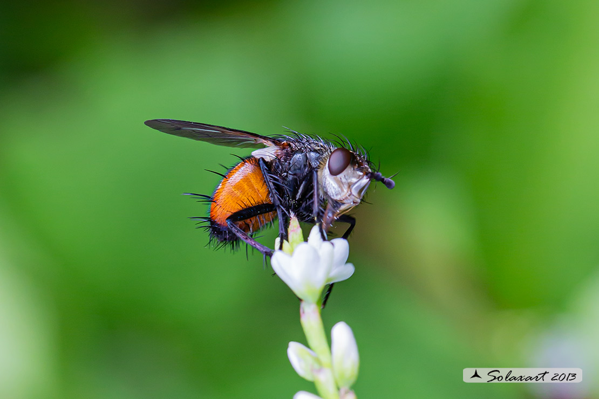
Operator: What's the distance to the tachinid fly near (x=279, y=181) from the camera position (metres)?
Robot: 0.051 m
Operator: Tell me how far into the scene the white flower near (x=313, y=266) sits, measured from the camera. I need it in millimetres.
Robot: 36 mm
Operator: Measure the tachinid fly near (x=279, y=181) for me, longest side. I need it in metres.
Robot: 0.016 m
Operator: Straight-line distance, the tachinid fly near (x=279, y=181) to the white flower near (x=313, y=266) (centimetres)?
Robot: 1.5 cm
